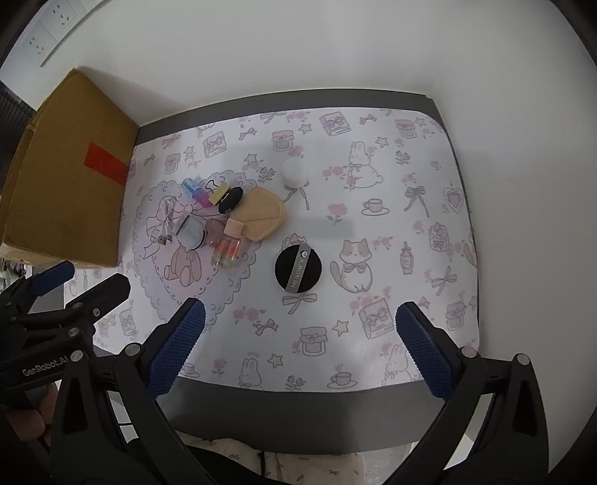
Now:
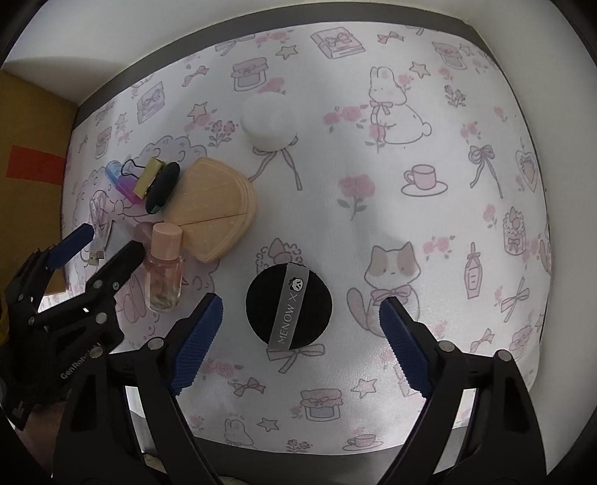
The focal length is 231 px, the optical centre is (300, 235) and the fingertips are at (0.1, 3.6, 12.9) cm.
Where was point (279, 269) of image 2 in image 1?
[295, 247]
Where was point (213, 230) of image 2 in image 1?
[262, 224]
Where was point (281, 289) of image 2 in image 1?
[295, 256]
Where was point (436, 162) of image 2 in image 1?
[383, 197]
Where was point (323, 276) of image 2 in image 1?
[317, 253]
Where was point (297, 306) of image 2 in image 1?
[303, 266]
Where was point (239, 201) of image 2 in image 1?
[278, 211]
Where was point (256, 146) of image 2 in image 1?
[286, 185]
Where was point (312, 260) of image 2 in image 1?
[312, 245]
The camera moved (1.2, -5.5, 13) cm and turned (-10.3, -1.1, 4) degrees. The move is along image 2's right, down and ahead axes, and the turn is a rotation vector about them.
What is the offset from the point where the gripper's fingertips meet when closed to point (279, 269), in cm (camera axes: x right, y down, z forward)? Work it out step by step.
In image 1: (295, 247)
Lens distortion: small
Corrected for the turn = (295, 247) rotated by (10.3, 1.1, -4) degrees = (299, 206)
Disparity in y = 206 - 269 = -63 px
Pixels from centre = 206 - 235 = -29 px
Depth = (focal length * move down - pixels from centre * move ahead) / disparity = (231 * (-5.5) - (-29) * 13) / (-63) = (-1270.5 - (-377)) / (-63) = -893.5 / (-63) = 14.2 cm
Right of the camera = (x - centre x) * depth / focal length = (279 - 300) * 14.2 / 231 = -1.3 cm
Down from the camera = (y - centre y) * depth / focal length = (269 - 235) * 14.2 / 231 = 2.1 cm
From the fingertips = (right, down, depth) - fingertips = (-1.3, 2.1, 14.2) - (0.1, 3.6, 12.9) = (-1.4, -1.5, 1.3) cm
Between the fingers? no
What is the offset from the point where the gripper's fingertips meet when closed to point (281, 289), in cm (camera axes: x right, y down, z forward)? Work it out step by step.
In image 1: (295, 256)
Lens distortion: small
Corrected for the turn = (295, 256) rotated by (10.3, 1.1, -4) degrees = (299, 215)
Disparity in y = 215 - 289 = -74 px
Pixels from centre = 215 - 235 = -20 px
Depth = (focal length * move down - pixels from centre * move ahead) / disparity = (231 * (-5.5) - (-20) * 13) / (-74) = (-1270.5 - (-260)) / (-74) = -1010.5 / (-74) = 13.7 cm
Right of the camera = (x - centre x) * depth / focal length = (281 - 300) * 13.7 / 231 = -1.1 cm
Down from the camera = (y - centre y) * depth / focal length = (289 - 235) * 13.7 / 231 = 3.2 cm
From the fingertips = (right, down, depth) - fingertips = (-1.1, 3.2, 13.7) - (0.1, 3.6, 12.9) = (-1.2, -0.4, 0.8) cm
Between the fingers? maybe
